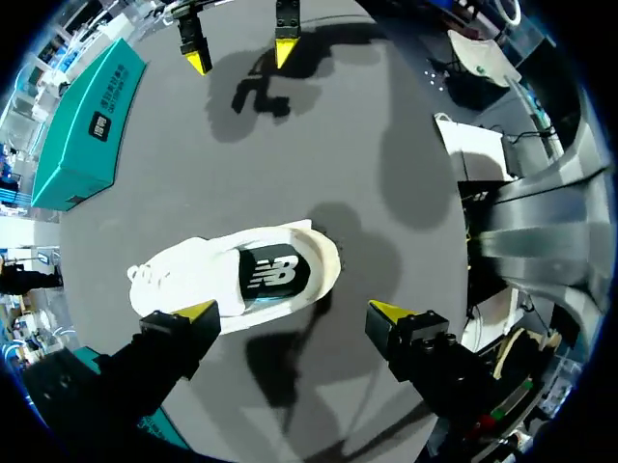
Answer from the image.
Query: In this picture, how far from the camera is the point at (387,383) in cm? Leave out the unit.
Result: 24.1
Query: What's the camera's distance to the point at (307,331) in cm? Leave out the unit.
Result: 25.0
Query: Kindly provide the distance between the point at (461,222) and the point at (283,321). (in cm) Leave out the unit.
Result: 30.8
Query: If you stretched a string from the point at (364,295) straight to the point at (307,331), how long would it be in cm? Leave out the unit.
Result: 8.9
